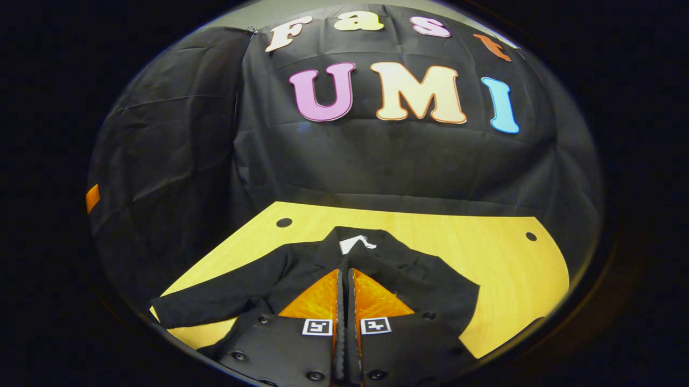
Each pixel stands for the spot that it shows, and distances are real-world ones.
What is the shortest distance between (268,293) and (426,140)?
74.2 cm

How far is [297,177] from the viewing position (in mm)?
854

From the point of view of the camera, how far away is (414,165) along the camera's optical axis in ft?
2.157

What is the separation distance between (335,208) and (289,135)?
463mm

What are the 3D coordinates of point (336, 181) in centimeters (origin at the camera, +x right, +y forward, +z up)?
(-2.3, 80.8, 15.0)

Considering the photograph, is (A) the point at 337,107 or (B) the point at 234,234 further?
(A) the point at 337,107

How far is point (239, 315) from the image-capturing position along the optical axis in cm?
22.7

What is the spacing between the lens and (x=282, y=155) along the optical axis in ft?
2.650

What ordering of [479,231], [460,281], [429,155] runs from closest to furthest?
[460,281], [479,231], [429,155]

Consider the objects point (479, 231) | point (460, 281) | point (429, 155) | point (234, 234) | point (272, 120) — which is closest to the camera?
point (460, 281)

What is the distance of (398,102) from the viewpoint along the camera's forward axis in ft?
1.737

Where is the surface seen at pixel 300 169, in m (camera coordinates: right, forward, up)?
(-0.196, 0.824, 0.226)

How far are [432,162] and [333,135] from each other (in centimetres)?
42.9

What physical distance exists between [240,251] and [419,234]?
0.503 metres

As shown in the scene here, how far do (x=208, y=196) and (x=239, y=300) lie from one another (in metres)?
0.678

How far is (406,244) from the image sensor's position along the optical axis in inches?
16.85

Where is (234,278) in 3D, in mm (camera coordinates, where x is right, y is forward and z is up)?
(-239, 315, -174)

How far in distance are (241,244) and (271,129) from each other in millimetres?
641

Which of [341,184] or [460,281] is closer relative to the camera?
[460,281]

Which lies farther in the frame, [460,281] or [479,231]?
[479,231]

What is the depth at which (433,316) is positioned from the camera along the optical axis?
0.063m

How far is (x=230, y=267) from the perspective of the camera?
36.7 cm

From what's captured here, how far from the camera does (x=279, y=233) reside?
20.17 inches
